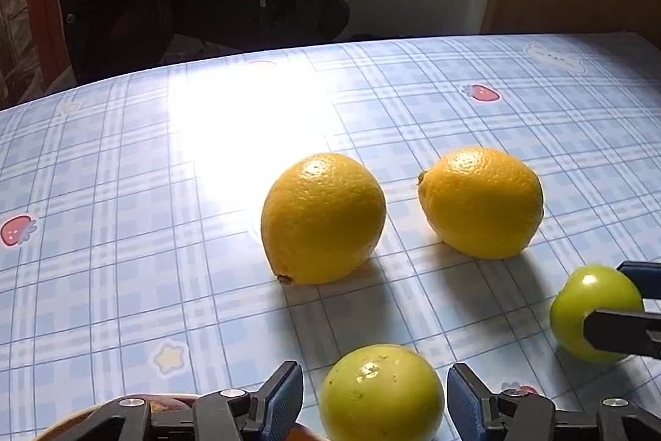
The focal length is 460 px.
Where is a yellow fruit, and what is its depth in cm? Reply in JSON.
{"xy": [479, 198], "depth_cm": 20.1}
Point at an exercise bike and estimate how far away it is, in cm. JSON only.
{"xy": [124, 1], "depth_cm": 79.4}
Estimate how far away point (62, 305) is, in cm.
18.9
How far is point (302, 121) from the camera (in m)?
0.286
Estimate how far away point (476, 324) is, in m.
0.209
